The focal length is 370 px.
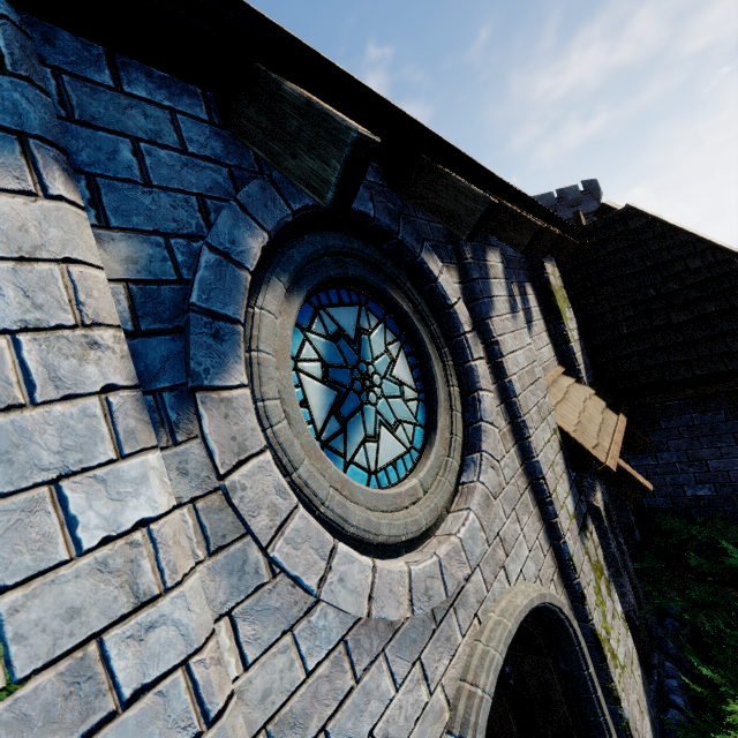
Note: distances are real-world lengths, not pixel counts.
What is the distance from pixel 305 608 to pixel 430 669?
87cm

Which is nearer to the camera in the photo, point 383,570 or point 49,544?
point 49,544

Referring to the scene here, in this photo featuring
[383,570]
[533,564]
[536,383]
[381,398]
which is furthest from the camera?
[536,383]

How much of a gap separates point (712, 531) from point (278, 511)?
6559 mm

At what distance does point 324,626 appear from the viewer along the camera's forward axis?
1.42m

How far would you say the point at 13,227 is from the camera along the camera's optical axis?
0.94 meters

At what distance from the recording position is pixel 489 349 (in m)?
3.32

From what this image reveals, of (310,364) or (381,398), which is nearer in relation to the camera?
(310,364)

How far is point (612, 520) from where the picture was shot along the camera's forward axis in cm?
493

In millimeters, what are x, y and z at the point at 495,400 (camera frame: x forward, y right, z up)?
(3178, 1087, -273)

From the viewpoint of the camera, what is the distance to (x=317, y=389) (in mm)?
2045

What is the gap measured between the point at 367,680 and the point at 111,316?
5.44 ft

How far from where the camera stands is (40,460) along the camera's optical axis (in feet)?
2.84

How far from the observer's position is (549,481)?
333cm

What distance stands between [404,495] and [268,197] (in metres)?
1.75

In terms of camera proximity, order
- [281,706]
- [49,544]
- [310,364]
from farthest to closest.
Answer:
[310,364] > [281,706] > [49,544]

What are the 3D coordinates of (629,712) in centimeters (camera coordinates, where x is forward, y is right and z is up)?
(329, 232, -306)

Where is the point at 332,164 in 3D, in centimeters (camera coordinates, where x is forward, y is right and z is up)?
(137, -13, 76)

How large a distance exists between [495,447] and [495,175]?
234cm

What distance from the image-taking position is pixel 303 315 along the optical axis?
2113 mm

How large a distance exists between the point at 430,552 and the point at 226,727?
123 centimetres

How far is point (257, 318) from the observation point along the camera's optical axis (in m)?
1.68

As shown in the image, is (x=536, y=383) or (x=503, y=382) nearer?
(x=503, y=382)
